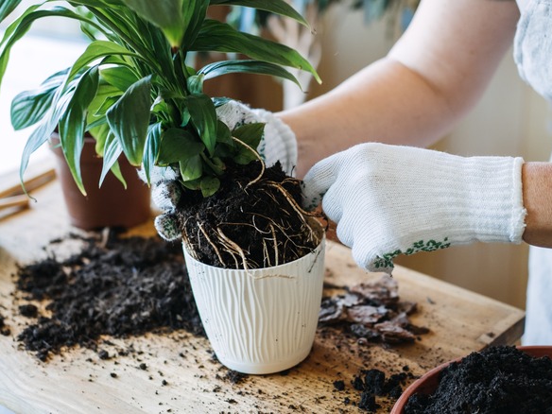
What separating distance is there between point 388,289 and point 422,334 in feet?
0.39

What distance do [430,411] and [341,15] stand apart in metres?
1.99

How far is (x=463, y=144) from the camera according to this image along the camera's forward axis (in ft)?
7.84

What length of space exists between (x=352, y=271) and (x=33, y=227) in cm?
65

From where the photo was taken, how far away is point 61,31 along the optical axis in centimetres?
231

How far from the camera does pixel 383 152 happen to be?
84 centimetres

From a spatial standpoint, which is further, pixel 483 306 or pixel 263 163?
pixel 483 306

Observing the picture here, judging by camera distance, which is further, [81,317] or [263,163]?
[81,317]

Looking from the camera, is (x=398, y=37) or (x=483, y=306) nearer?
(x=483, y=306)

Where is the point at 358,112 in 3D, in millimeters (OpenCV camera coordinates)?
(137, -156, 1124)

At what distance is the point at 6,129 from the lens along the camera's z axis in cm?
268

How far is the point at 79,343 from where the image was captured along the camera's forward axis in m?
0.99

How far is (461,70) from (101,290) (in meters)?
0.71

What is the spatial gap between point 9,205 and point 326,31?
4.81ft

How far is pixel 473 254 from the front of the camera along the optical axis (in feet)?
7.90

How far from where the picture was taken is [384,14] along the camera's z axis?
2.19 metres

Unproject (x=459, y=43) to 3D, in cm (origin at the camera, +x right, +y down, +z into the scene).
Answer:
(30, -27, 112)

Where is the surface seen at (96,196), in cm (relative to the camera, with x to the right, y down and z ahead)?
(-34, -2, 130)

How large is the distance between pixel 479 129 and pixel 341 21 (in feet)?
2.08

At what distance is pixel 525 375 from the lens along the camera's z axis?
2.36 ft

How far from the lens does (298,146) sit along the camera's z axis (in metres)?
1.07

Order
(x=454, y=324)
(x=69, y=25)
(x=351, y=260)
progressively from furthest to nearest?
(x=69, y=25) > (x=351, y=260) > (x=454, y=324)

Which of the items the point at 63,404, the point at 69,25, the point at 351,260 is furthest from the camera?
the point at 69,25
